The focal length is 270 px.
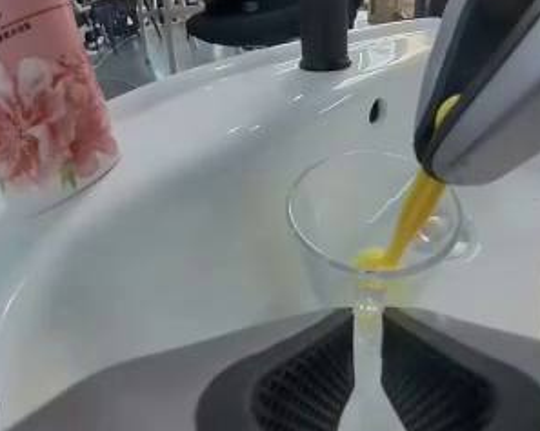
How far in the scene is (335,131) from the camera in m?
0.176

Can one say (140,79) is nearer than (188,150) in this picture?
No

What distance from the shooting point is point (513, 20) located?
5.8 centimetres

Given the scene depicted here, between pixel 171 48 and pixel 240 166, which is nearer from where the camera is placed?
pixel 240 166

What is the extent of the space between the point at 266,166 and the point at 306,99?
61 millimetres

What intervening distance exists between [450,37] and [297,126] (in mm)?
100

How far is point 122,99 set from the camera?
0.186 metres

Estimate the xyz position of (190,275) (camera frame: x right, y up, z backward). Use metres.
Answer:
(-0.034, -0.025, -0.119)

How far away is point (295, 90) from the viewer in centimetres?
18.1

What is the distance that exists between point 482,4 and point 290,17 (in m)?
0.827

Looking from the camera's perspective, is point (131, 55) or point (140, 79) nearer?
point (140, 79)

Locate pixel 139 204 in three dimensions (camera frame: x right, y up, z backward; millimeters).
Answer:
(-59, 4, -126)

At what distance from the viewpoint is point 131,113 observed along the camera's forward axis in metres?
0.179

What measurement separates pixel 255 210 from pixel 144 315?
0.219ft

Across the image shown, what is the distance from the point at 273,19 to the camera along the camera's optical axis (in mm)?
719

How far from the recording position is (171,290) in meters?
0.115

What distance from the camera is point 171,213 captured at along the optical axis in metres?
0.127

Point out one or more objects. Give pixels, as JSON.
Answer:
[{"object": "yellow brush", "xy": [404, 226]}]
